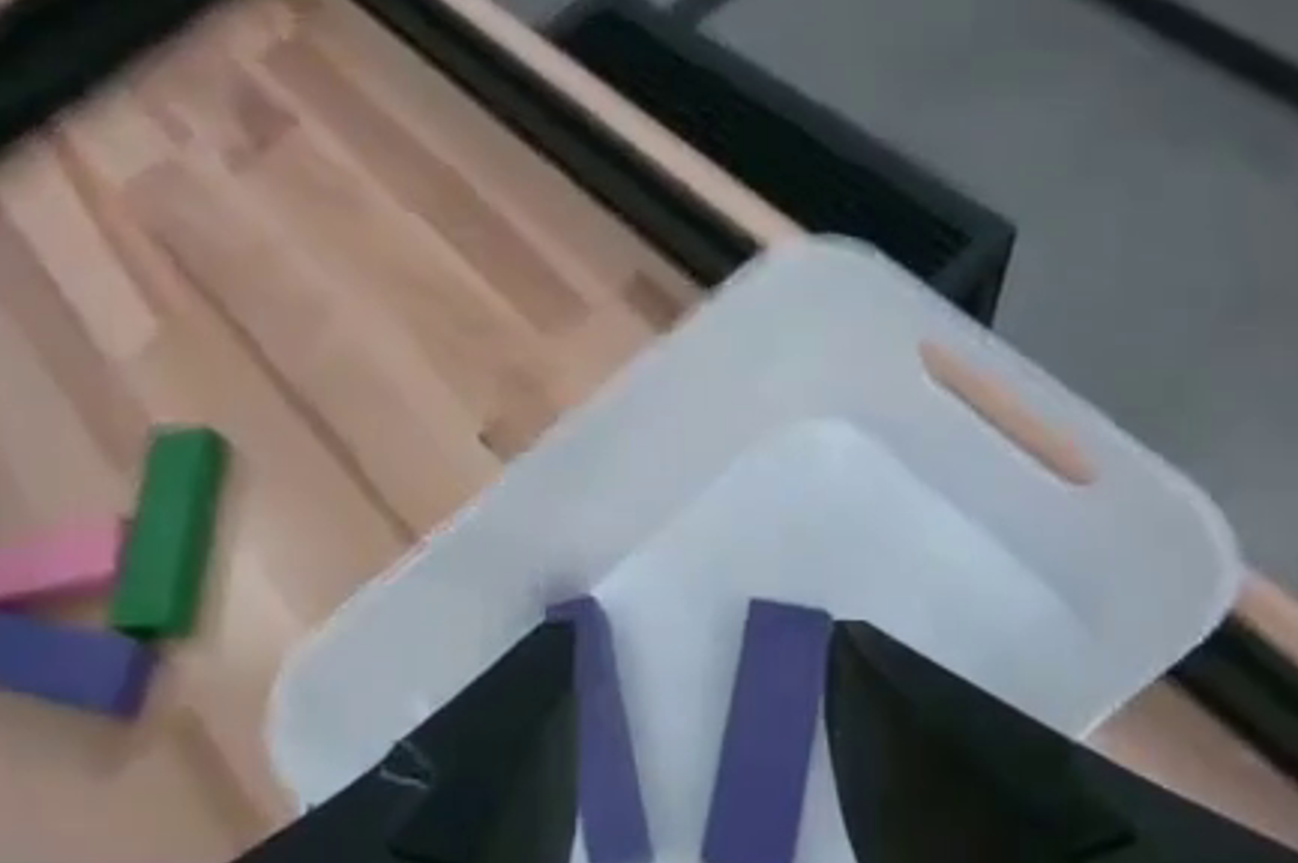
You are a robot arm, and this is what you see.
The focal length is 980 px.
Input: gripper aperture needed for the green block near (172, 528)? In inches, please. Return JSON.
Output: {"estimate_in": 1.1}
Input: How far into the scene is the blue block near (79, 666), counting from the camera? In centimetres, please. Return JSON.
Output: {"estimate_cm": 32.1}
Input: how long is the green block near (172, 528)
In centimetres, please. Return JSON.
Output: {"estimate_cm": 7.5}
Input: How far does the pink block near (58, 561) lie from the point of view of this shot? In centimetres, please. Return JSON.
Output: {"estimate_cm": 33.9}
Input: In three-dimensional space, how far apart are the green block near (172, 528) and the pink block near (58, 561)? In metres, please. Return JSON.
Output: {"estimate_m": 0.043}
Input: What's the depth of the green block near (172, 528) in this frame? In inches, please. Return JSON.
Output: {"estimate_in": 13.3}
